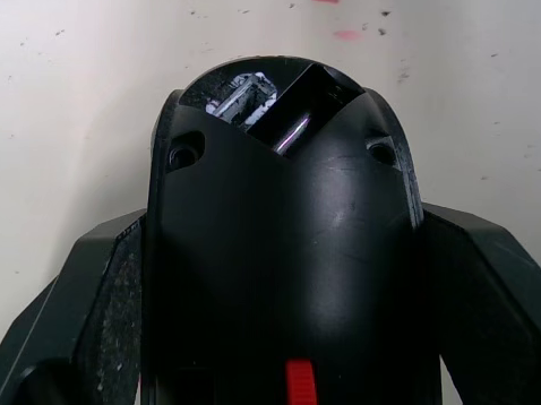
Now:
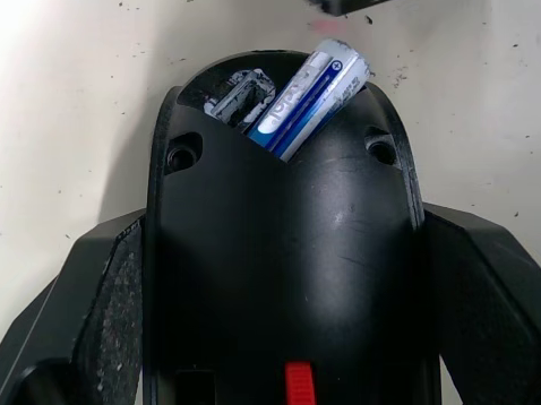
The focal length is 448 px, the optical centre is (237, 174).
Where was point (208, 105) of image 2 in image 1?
on the gripper
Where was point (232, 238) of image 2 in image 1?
moved
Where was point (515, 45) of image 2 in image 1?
[494, 55]
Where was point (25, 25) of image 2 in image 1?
[121, 25]
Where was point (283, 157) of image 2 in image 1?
moved
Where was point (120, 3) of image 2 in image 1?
[192, 12]
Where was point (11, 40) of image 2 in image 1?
[111, 36]
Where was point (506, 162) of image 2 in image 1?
[478, 141]
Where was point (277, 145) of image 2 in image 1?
moved
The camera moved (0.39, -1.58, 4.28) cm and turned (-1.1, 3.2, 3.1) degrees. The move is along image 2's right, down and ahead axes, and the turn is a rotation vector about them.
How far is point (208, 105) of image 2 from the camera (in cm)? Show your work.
In image 1: it moves with the camera, so can't triangulate
Depth ≈ 9.6 cm
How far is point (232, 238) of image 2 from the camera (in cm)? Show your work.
In image 1: it moved, so can't triangulate
Depth ≈ 8.2 cm
